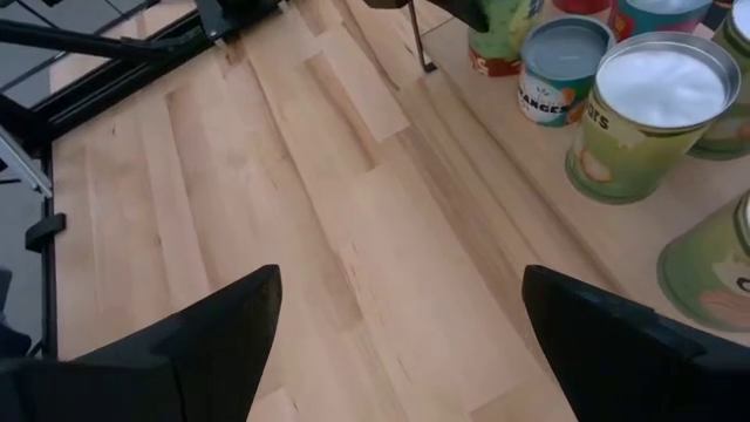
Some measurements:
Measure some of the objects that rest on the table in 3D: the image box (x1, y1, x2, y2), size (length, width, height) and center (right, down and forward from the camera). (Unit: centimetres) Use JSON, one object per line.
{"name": "green tin can", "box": [566, 32, 739, 204], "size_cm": [7.1, 6.5, 14.4], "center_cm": [18.0, -4.5, 27.8]}

